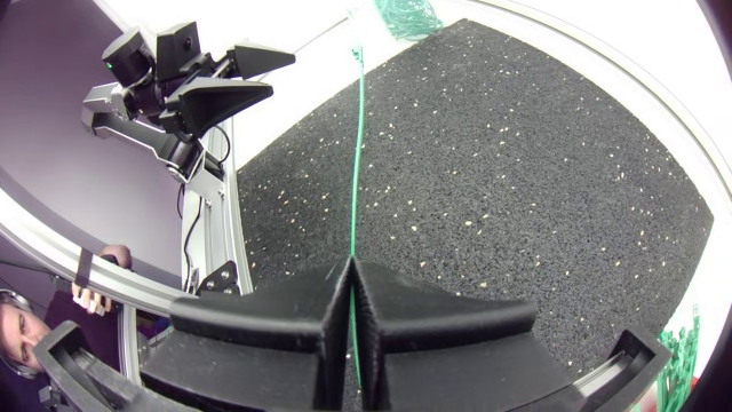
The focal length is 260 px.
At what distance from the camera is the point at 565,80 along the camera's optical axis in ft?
0.854

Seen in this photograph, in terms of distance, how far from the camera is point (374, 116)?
0.391 m

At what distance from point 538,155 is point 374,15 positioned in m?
0.383

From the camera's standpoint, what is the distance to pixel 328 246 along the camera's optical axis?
31.5 cm

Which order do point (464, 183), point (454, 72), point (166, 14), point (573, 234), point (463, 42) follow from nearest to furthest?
point (573, 234)
point (464, 183)
point (454, 72)
point (463, 42)
point (166, 14)

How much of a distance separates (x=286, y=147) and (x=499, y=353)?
465 mm

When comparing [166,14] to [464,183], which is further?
[166,14]

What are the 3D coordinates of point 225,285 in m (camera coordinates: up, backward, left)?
(-0.131, -0.320, 0.184)

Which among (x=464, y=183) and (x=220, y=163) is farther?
(x=220, y=163)

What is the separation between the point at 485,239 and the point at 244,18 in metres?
0.798

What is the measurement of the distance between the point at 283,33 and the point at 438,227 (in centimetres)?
73.0

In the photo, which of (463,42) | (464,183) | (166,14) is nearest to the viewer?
(464,183)

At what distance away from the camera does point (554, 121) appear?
0.248m

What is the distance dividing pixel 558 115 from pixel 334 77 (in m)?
0.444

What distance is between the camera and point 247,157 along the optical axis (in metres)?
0.533

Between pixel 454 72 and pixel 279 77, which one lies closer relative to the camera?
pixel 454 72

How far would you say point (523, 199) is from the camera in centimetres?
23.2

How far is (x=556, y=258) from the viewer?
18.9 cm

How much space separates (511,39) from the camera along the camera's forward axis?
1.124 feet

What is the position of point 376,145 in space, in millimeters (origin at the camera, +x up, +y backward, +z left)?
(66, -359, -30)

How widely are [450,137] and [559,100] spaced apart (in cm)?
17.5

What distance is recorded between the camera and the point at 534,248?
0.204 m

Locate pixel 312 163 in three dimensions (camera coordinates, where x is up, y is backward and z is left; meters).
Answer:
(0.047, -0.402, 0.067)
